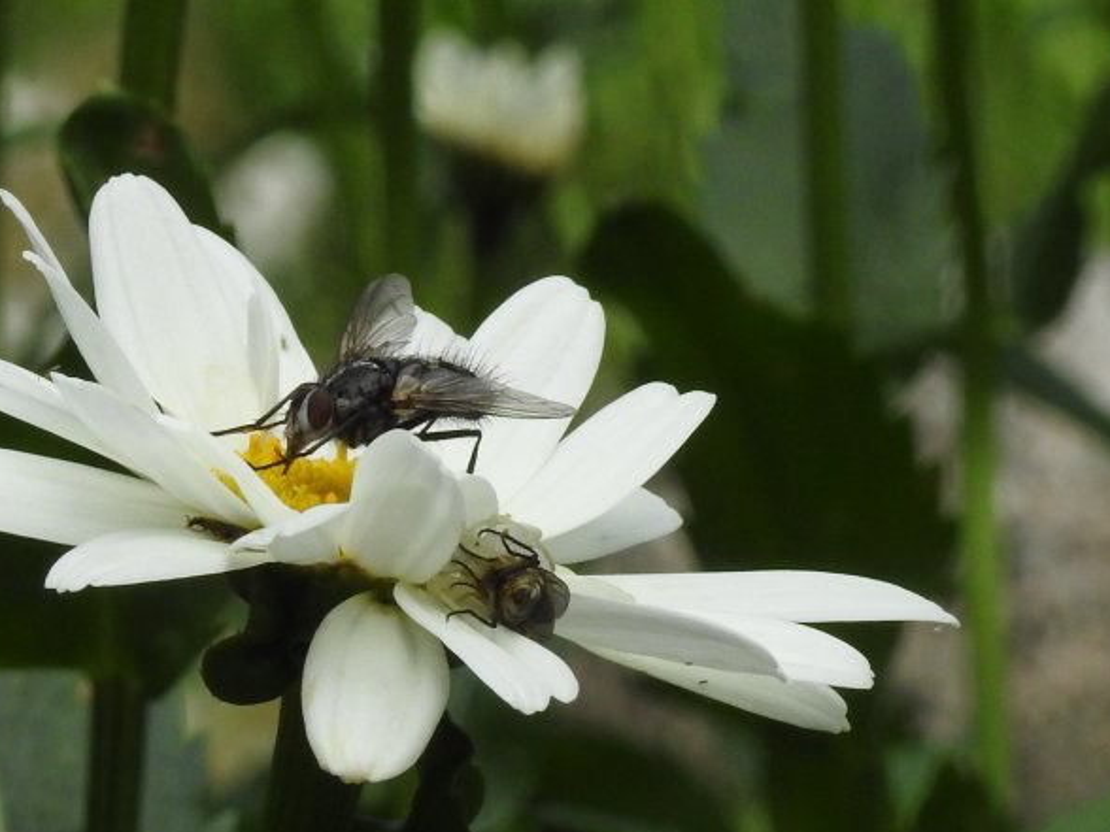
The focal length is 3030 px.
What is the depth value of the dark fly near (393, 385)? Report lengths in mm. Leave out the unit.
104
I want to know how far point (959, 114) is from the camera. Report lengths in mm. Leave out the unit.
162
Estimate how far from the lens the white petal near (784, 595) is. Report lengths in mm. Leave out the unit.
96
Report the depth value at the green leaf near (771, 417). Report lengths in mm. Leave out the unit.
150
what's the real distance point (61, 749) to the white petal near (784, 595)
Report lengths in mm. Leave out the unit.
47
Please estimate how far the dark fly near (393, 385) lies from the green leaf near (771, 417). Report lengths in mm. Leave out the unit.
49
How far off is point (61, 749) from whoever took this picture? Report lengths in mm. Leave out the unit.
132
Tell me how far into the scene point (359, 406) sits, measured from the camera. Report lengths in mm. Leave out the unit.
103
